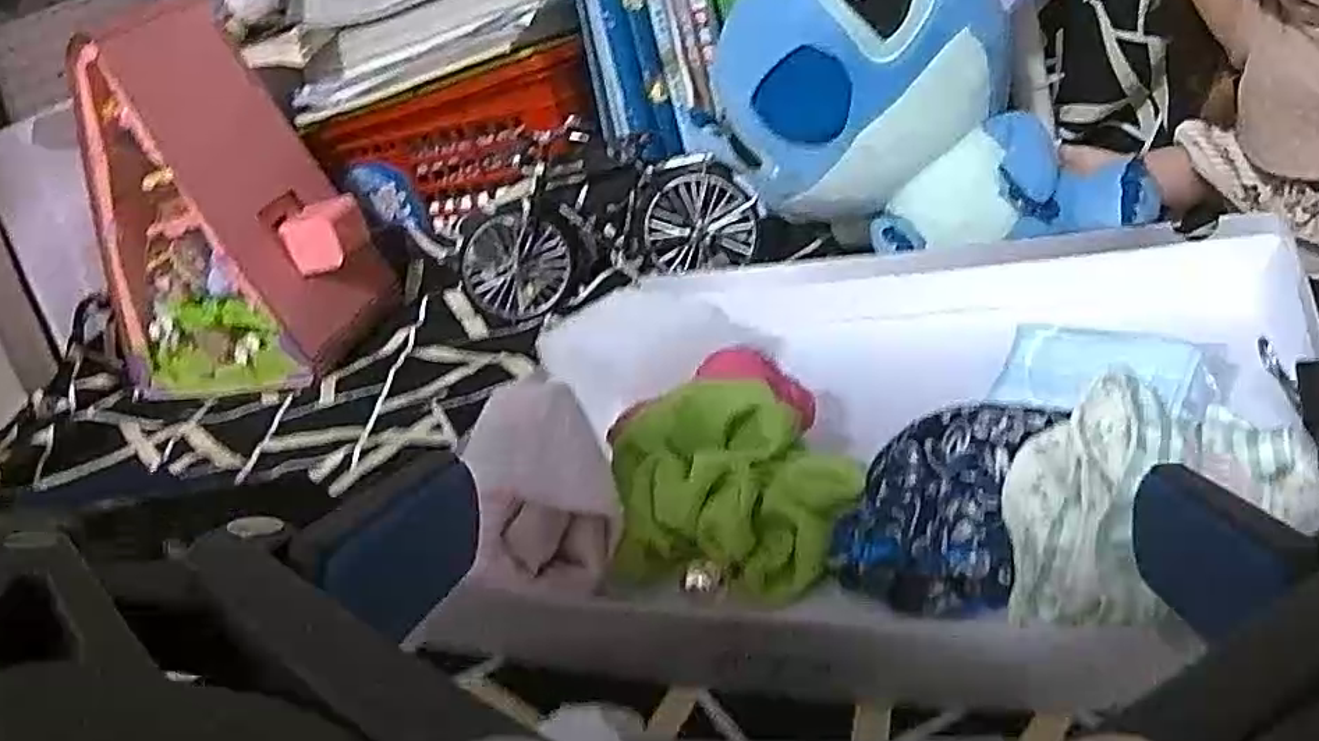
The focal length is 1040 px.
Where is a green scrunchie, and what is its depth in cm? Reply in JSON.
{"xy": [715, 474], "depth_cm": 29.8}
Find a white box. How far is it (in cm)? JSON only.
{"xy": [893, 341], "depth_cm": 43.3}
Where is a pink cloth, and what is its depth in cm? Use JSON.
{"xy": [536, 461], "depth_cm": 30.0}
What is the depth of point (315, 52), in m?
0.60
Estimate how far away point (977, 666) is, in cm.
23.1
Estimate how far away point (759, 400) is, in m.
0.33
